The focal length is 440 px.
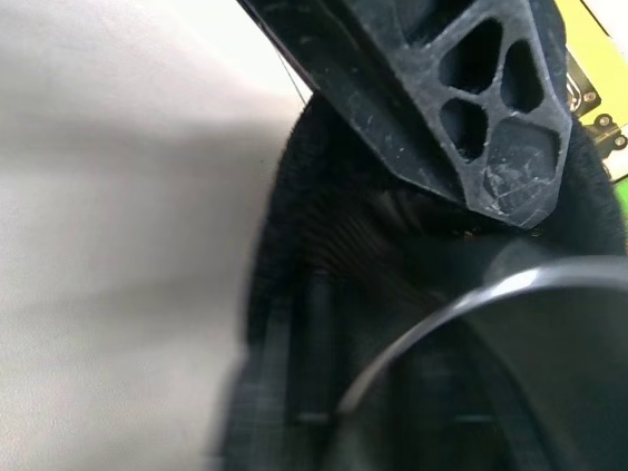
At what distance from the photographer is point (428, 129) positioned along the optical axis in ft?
0.204

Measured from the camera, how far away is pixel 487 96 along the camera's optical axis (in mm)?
62

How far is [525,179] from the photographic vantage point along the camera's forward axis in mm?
68

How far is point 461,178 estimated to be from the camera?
0.064m

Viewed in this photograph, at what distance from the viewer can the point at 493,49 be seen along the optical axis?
6.0cm

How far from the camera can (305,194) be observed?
0.074 metres

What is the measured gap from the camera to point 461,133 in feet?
0.209

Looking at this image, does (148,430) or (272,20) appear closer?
(272,20)

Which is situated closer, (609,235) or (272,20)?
(272,20)

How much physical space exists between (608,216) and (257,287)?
0.207ft

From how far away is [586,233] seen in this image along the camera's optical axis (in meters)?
0.074

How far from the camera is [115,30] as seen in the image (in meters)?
0.153

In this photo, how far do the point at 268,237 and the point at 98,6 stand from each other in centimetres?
12.8

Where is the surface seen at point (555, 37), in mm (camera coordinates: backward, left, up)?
(-64, -35, 29)

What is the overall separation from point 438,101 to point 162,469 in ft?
0.304

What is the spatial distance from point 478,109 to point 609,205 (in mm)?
33

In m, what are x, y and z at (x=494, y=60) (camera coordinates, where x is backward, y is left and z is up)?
(-0.061, -0.025, 0.024)

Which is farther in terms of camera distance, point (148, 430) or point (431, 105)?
point (148, 430)

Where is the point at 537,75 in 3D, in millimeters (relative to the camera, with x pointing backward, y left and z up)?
(-63, -32, 23)

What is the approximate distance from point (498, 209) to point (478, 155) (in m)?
0.011
